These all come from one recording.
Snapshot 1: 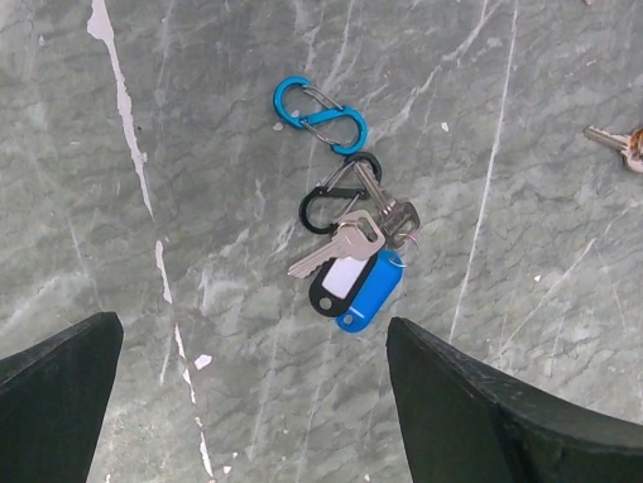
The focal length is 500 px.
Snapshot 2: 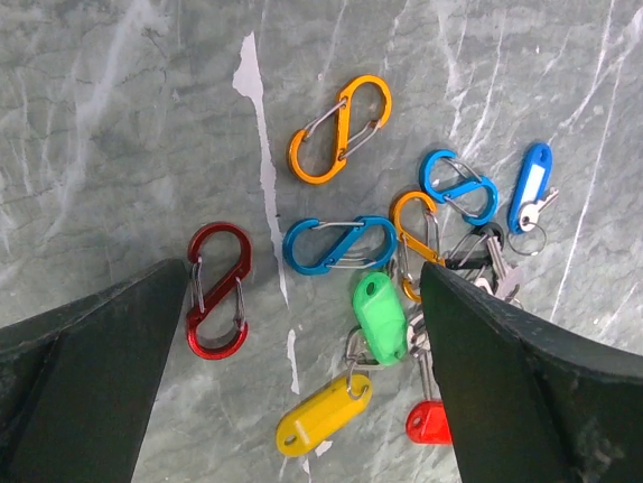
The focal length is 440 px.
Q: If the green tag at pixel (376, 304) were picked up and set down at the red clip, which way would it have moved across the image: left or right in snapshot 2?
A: left
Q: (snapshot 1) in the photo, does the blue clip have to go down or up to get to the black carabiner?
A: down
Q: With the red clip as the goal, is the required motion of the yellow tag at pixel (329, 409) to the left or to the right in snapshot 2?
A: left
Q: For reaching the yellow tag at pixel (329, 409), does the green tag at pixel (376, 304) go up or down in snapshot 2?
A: down
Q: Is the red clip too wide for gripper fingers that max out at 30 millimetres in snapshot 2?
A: nope
